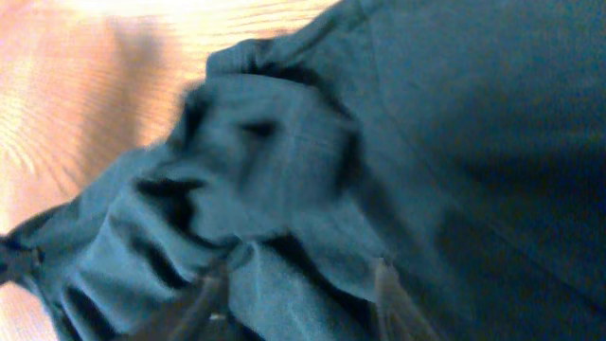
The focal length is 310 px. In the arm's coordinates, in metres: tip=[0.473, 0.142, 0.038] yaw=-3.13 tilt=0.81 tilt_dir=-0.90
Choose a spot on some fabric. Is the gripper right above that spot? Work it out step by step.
Fabric: pixel (388, 135)
Where the gripper would land: (355, 266)
Offset right in the picture ≈ 0.018 m
Offset up in the picture ≈ 0.054 m
Picture right, in the arm's axes = (cos(yaw), sin(yaw)) = (cos(-3.13), sin(-3.13)) = (-1.000, -0.012)
Picture up, in the arm's axes = (-sin(yaw), cos(yaw)) = (0.012, -1.000)
Move = offset right · picture right + offset up · picture up = 0.018 · (-1.000, -0.012) + 0.054 · (0.012, -1.000) = (-0.017, -0.054) m
Goal = tip + move = (0.473, 0.142) + (-0.017, -0.054) = (0.456, 0.088) m
Length of the move = √((-0.017)² + (-0.054)²) = 0.057 m
Lined up (within 0.02 m)? 0.057 ≥ 0.02, so no
